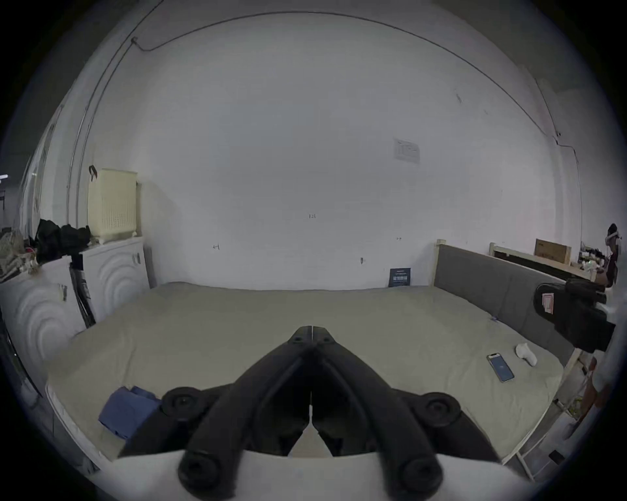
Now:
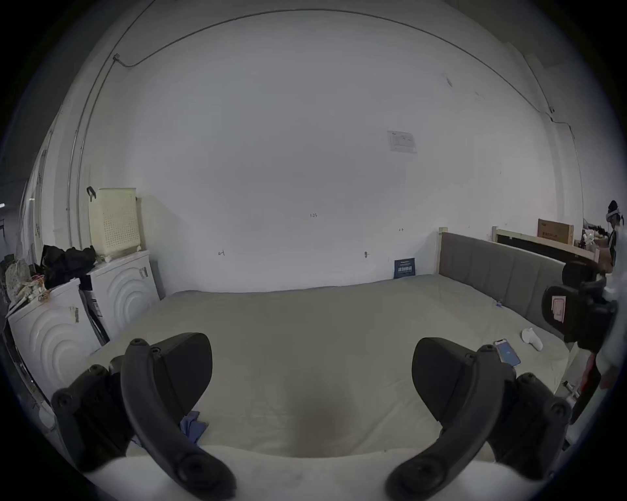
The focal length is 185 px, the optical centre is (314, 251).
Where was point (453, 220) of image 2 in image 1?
[452, 233]
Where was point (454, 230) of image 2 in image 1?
[452, 243]
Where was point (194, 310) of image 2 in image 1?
[183, 301]
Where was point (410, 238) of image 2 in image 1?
[408, 248]
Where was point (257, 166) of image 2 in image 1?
[260, 163]
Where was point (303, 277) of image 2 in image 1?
[297, 278]
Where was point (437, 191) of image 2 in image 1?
[438, 203]
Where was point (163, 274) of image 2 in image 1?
[156, 263]
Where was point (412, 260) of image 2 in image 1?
[408, 270]
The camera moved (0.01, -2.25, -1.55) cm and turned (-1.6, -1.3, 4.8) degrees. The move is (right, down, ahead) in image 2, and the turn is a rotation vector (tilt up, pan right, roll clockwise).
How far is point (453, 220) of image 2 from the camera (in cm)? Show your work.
Match in image 1: (452, 233)
Lens distortion: too large to triangulate
Depth by eye ≈ 118.5 cm
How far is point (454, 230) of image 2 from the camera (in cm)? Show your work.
Match in image 1: (452, 243)
Lens distortion: too large to triangulate
Depth by eye ≈ 120.3 cm
